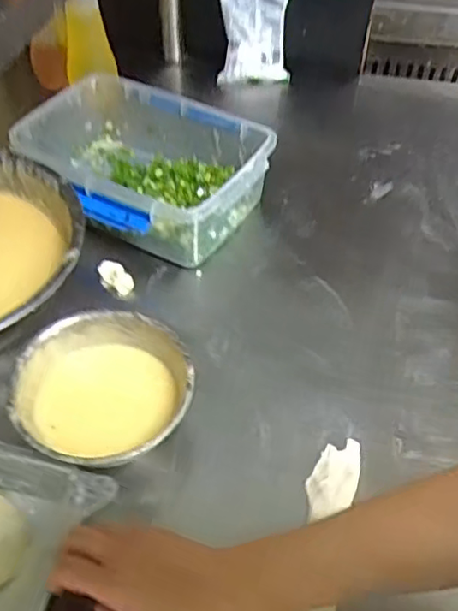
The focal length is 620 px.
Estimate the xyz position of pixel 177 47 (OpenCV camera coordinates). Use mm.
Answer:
(-91, -451, 1113)

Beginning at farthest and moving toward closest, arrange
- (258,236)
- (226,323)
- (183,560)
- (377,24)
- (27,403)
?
1. (377,24)
2. (258,236)
3. (226,323)
4. (27,403)
5. (183,560)

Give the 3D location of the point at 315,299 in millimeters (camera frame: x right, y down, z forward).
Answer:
(98, -6, 722)

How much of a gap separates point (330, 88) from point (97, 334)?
26.46 inches

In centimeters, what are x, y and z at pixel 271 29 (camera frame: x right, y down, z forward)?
(6.6, -43.5, 101.6)

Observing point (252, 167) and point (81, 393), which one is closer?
point (81, 393)

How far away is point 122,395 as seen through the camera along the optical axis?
597mm

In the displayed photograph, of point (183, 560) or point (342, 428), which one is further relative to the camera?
point (342, 428)

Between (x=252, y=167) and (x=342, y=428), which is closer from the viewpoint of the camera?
(x=342, y=428)

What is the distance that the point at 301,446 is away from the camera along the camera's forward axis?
0.593 meters

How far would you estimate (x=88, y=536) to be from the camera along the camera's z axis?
0.438m

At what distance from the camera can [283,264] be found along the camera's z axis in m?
0.769

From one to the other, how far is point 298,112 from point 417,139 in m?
0.226

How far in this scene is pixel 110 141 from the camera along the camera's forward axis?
93.1cm

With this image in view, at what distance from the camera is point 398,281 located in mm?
743

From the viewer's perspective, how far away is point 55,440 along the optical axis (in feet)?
1.851

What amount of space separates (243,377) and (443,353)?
212 mm

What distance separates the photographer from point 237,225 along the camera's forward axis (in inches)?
31.38

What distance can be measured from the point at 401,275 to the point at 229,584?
1.486 feet

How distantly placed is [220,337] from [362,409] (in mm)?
167

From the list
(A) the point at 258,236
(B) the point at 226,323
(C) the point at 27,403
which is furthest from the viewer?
(A) the point at 258,236

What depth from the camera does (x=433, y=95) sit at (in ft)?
3.497

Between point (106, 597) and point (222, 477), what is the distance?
0.196 meters
